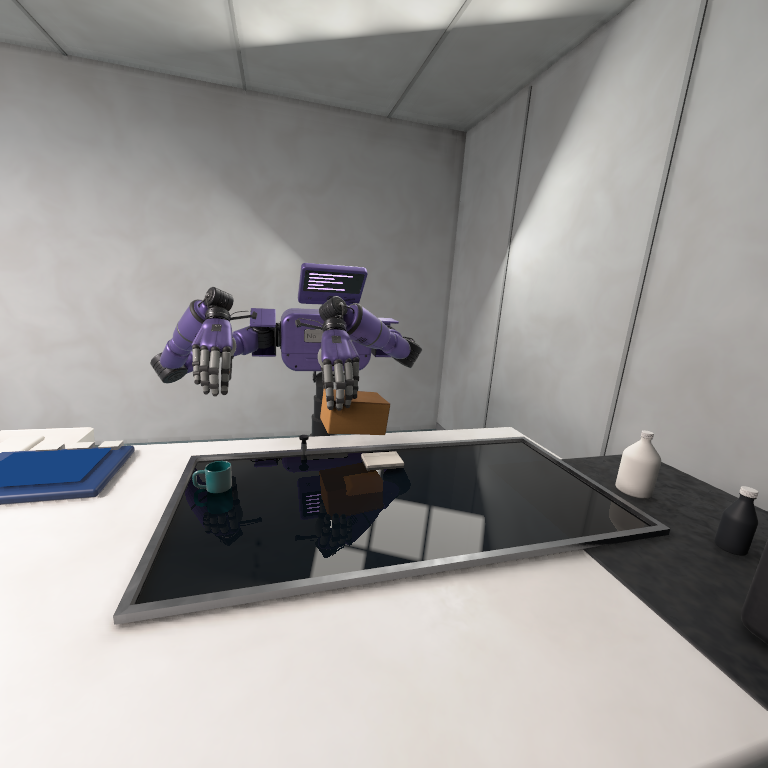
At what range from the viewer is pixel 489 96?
2.864 m

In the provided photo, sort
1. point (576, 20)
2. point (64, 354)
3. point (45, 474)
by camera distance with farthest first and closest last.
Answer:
point (64, 354) → point (576, 20) → point (45, 474)

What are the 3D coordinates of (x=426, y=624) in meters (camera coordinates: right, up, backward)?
(0.084, -0.477, -0.739)

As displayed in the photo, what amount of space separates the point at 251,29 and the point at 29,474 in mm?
2699

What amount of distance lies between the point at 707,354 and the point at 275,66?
3.197 metres

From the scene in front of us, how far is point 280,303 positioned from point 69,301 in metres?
1.656

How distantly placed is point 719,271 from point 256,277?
315.7cm

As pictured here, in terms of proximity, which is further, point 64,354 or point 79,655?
point 64,354

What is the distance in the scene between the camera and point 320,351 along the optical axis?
1355mm

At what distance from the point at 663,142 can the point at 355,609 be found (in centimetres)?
230.9

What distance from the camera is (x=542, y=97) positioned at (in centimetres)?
252.0

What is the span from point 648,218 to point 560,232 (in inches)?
23.86

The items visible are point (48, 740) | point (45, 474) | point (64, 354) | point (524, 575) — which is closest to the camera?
point (48, 740)

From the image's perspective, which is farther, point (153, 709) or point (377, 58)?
point (377, 58)

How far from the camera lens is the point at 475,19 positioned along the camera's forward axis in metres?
2.068

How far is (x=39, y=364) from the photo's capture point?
308.6 cm

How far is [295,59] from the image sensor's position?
8.345 feet

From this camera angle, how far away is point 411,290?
3773 millimetres

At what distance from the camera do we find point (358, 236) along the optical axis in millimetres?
3502

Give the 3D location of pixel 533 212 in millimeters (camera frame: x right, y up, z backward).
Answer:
(1051, 1206, -2621)

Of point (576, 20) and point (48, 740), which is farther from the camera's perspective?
point (576, 20)

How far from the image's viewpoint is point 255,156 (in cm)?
311.8

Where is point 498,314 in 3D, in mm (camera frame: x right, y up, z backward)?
(931, 565, -3031)
